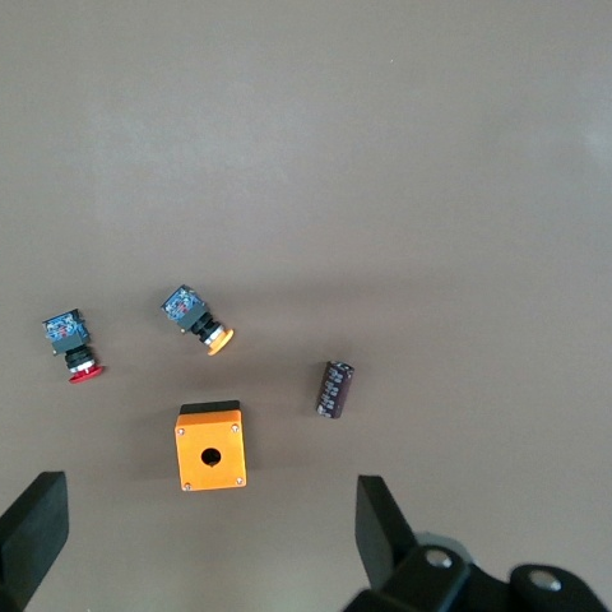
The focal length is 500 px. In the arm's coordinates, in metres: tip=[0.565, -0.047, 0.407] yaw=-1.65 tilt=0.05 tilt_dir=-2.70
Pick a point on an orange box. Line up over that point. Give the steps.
Orange box: pixel (211, 448)
Spot straight below the gripper: (226, 302)
Gap right in the image: about -0.019 m
Gap up in the image: about -0.150 m
Image right, in the arm's axes = (cos(yaw), sin(yaw)) = (cos(-1.65), sin(-1.65)) = (-0.079, -0.997)
Image up, in the arm's axes = (-sin(yaw), cos(yaw)) = (0.997, -0.079)
Move = gap right * image right + gap up * image up = -0.019 * (-0.079, -0.997) + (-0.150) * (0.997, -0.079) = (-0.148, 0.031) m
Target = tip + move = (0.565, -0.047) + (-0.148, 0.031) = (0.417, -0.016) m
Distance to move = sqrt((-0.148)^2 + 0.031^2) = 0.151 m
Lined up already (within 0.02 m)? 0.151 >= 0.02, so no
